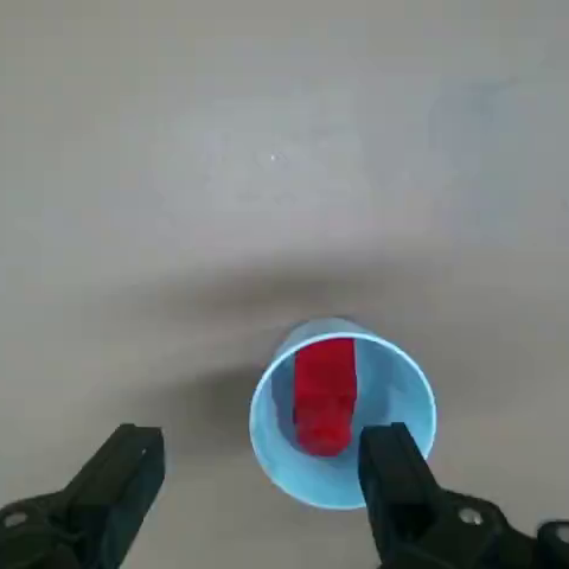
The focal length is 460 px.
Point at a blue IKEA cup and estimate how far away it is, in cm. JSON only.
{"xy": [394, 391], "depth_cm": 22.2}
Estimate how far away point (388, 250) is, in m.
0.26
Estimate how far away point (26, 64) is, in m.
0.25
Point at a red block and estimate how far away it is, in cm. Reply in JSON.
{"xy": [326, 364], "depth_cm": 22.4}
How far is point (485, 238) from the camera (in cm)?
26.2
